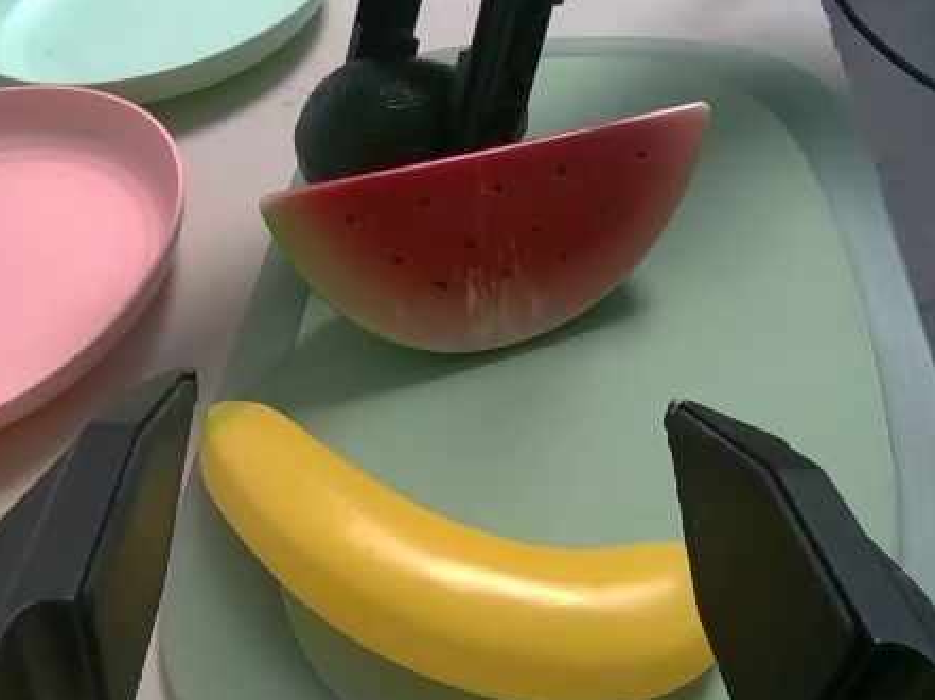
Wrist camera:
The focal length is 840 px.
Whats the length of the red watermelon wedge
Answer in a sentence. The object referred to as the red watermelon wedge is roughly 112 mm long.
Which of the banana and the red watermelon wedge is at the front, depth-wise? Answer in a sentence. In the depth comparison of the banana and the red watermelon wedge, the closer one is the banana.
